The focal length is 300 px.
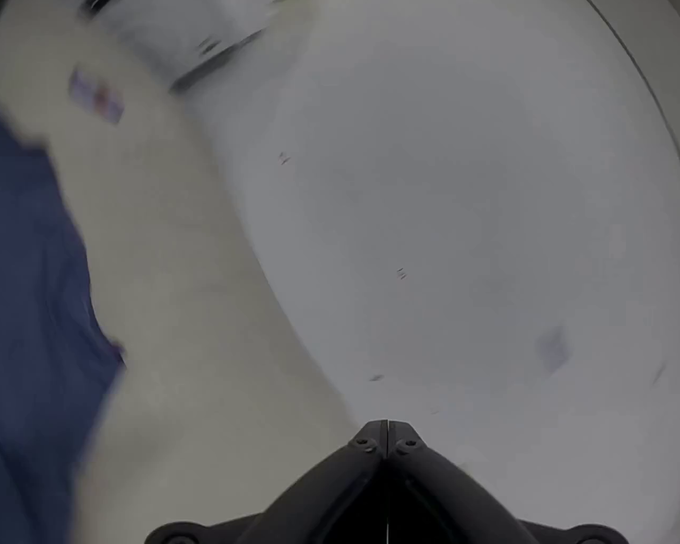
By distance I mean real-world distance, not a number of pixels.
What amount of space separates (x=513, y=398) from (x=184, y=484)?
54.65 inches

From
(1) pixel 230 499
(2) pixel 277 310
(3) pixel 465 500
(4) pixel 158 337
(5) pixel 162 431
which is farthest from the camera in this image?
(2) pixel 277 310

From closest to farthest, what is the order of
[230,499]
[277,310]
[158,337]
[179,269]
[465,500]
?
1. [465,500]
2. [230,499]
3. [158,337]
4. [179,269]
5. [277,310]

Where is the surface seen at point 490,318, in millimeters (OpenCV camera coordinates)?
(638, 195, 1160)

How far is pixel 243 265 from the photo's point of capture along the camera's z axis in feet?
3.14

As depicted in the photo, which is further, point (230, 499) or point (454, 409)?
point (454, 409)

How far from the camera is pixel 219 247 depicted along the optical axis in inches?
32.35

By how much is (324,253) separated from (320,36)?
3.368ft

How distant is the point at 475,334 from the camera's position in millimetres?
1165

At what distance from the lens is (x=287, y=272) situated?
1179mm

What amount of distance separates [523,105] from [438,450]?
1709 mm

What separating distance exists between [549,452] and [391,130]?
1.85 metres

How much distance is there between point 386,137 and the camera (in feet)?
3.75

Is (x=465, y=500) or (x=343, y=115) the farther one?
(x=343, y=115)

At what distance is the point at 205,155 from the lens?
104.8 cm

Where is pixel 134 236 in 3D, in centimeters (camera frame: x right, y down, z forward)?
(-35.8, -6.5, 44.9)

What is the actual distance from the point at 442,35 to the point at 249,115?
38.27 inches

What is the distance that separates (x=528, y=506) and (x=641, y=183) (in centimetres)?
210.7

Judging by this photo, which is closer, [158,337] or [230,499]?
[230,499]

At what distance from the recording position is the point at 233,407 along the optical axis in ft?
1.62

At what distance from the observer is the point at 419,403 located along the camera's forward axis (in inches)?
46.71

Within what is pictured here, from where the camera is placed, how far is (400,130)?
3.740 feet

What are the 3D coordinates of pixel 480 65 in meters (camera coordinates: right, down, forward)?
(0.613, -1.002, 1.104)
